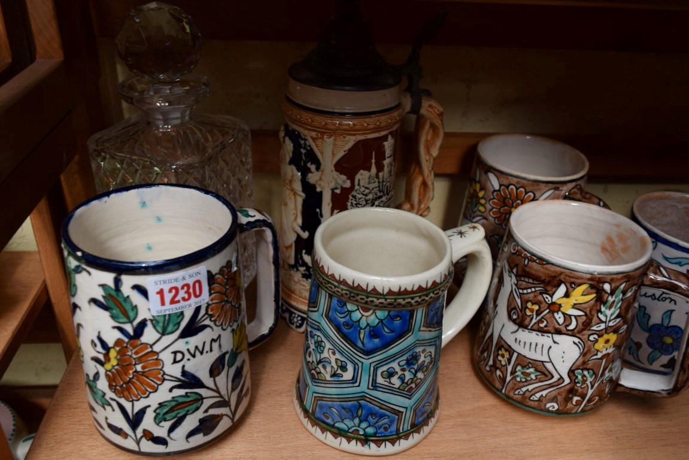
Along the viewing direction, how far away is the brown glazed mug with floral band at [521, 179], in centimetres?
60.1 centimeters
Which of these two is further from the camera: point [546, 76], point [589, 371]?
point [546, 76]
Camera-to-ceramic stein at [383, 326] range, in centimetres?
49.1 centimeters
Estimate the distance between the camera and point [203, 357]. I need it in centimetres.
48.5 centimeters
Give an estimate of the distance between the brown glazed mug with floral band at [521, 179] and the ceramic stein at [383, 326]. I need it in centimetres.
16.9 centimeters
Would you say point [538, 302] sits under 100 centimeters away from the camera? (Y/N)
Y
